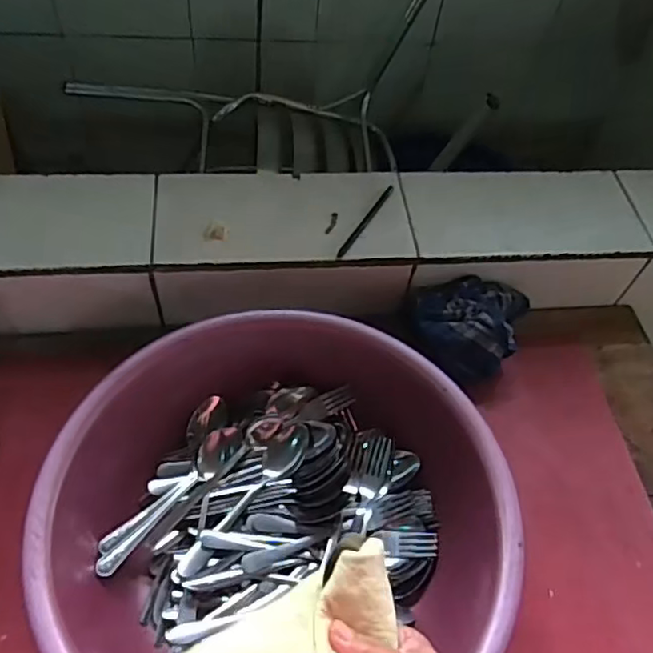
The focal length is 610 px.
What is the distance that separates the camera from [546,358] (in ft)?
2.475

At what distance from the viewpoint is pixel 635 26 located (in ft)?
4.844

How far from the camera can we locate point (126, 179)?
73.7 centimetres

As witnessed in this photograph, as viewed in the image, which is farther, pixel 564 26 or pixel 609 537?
pixel 564 26

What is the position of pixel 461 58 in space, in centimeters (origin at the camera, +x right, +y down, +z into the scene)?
(34.2, -67.8, 153.9)

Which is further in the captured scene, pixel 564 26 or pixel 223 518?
pixel 564 26

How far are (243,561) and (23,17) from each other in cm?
143.6

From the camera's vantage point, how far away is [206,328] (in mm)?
607

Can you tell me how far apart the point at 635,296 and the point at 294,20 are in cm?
134.1

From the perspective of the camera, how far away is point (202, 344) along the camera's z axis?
61.1cm

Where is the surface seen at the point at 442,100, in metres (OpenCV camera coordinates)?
(0.308, -0.598, 1.607)

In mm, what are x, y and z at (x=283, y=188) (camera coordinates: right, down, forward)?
(-53, -169, 745)

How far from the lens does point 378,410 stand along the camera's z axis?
2.047 feet

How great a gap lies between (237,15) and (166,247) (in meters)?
1.026

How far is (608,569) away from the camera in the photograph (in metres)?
0.610

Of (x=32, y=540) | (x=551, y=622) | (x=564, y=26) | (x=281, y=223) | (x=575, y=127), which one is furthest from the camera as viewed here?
(x=575, y=127)

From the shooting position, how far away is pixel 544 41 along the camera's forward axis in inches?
57.42

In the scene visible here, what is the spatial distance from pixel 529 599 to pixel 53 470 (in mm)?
459

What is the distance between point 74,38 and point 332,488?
1.383 meters

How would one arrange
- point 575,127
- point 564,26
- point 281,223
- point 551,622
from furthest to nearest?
point 575,127
point 564,26
point 281,223
point 551,622

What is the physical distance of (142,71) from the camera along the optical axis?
1546 millimetres

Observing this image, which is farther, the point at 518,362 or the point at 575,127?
the point at 575,127

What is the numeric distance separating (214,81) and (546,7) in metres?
0.821
